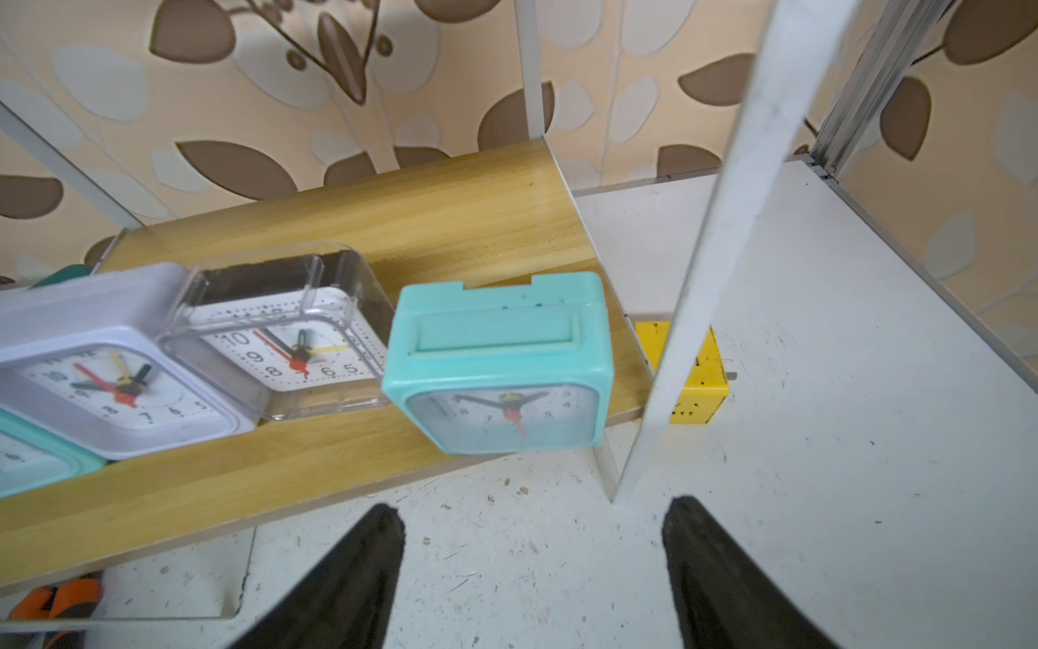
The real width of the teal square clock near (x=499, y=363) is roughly 6.3 centimeters.
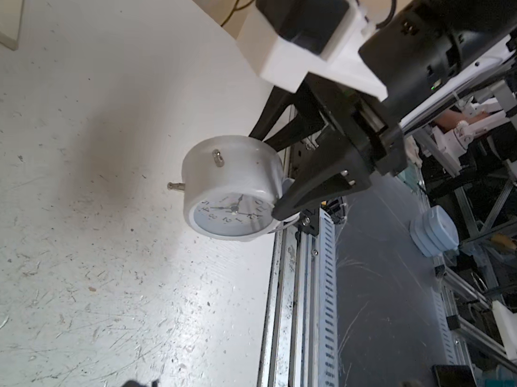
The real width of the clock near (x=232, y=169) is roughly 7.5 centimeters.
